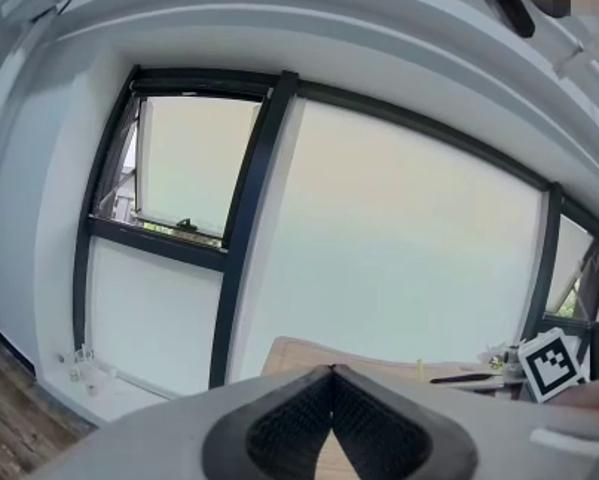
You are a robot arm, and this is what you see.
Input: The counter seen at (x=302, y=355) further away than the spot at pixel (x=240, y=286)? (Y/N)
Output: N.
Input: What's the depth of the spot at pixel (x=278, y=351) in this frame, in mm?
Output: It's about 561 millimeters away.
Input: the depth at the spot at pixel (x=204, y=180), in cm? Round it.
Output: 110 centimeters from the camera.
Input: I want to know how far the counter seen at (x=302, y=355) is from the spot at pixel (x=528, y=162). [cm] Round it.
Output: Roughly 150 centimeters.
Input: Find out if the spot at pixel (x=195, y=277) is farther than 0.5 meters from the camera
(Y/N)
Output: Y.
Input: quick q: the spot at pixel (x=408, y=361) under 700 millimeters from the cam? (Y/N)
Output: N.
